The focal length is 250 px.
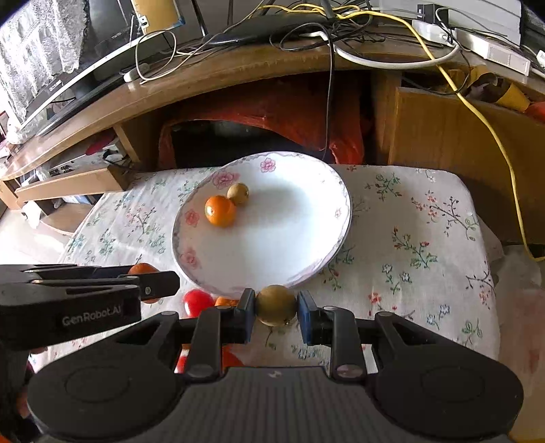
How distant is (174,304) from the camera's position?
0.24 meters

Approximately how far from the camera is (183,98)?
280 millimetres

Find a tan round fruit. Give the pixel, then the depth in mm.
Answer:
(275, 305), 131 mm

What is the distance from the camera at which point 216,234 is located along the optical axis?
0.27 m

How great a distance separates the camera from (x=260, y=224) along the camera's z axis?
0.27m

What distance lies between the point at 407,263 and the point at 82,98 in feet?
2.84

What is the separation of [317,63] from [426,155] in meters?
0.17

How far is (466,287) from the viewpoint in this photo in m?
0.18

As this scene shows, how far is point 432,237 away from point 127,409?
26.3 centimetres

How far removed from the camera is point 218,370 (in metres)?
0.06

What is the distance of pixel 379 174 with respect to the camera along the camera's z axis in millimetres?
279

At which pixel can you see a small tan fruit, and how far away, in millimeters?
(238, 193), 280 millimeters

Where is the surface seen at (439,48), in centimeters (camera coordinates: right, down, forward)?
(24.7, -28.2, 23.9)

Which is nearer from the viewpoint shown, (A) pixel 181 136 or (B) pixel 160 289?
(B) pixel 160 289

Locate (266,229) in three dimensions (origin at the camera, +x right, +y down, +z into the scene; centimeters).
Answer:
(-0.9, -0.7, 26.6)

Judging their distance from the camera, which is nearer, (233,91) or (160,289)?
(160,289)

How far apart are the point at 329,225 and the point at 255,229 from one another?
7.8 cm

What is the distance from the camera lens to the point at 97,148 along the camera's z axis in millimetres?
386

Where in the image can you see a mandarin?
(219, 210)

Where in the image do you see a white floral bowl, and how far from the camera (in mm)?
[306,258], 229 mm

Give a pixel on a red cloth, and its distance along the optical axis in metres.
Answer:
[266,115], 0.344 metres

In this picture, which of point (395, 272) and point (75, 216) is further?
point (75, 216)
